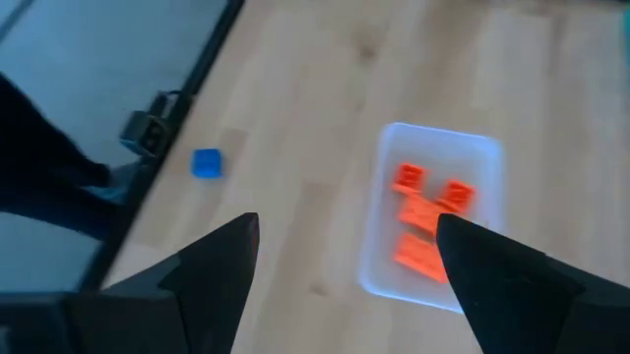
Query: Is the spot at x=398, y=57 more in the foreground than the spot at x=326, y=316?
Result: No.
Query: What is the distance between the camera and the spot at x=259, y=52? Use mm.
Result: 482 millimetres.
Query: how far is the spot at x=326, y=316 from the spot at x=199, y=153 in real life
Use mm.
Result: 246 millimetres.
Query: Would you say the spot at x=586, y=85 lies more than 290 millimetres from where the camera is?
Result: Yes.
Query: Farther one, the spot at x=280, y=43 or the spot at x=199, y=153?
Result: The spot at x=280, y=43.
Query: How far would I have to move to get from the spot at x=370, y=103 to the spot at x=259, y=52 in a straight line? Use mm.
Result: 186 millimetres.
Query: Please tell me the depth of the spot at x=370, y=103 as seen from the camera. Use mm.
Result: 442 millimetres.
